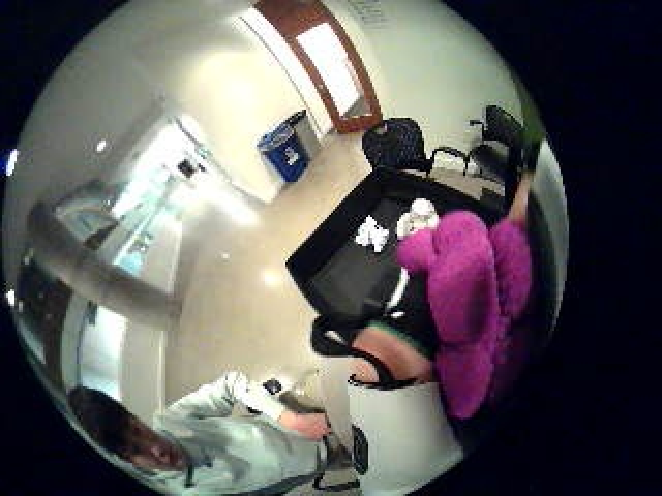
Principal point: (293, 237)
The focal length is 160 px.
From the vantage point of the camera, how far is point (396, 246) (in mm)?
363

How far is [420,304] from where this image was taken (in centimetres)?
26.3
